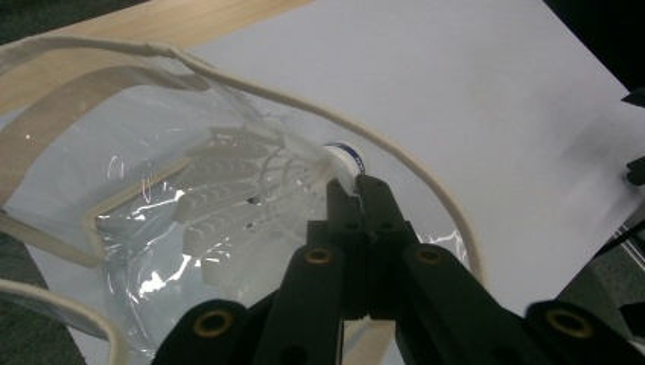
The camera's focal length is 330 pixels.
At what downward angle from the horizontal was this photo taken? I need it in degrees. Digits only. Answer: 69
